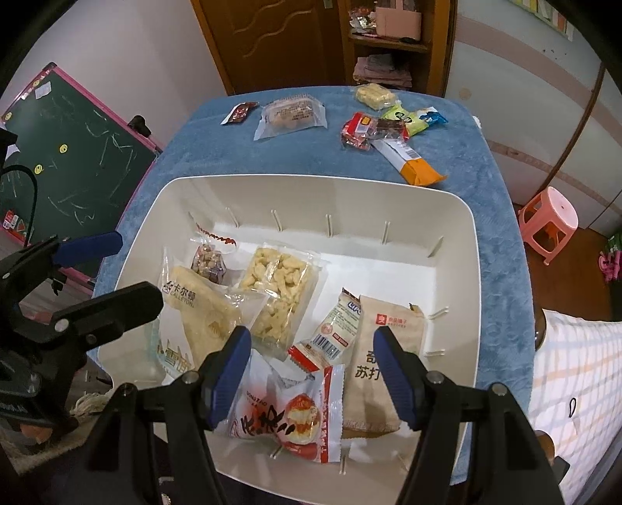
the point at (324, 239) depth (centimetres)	26
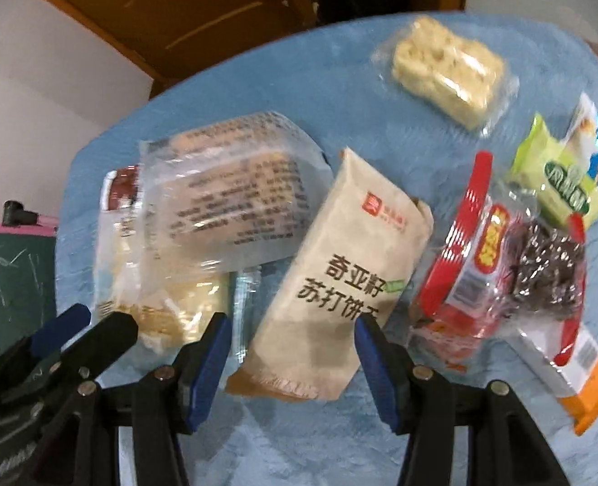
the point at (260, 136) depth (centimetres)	14
